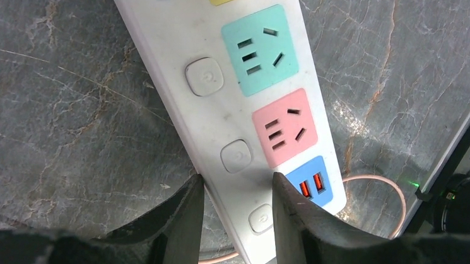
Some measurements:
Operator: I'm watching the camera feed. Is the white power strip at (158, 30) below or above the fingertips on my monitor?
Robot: above
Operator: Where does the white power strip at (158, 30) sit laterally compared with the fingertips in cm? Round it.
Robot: 3 to the left
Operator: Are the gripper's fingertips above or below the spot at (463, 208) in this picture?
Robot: above
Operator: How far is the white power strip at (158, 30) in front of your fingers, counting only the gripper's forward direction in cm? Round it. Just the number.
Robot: 2
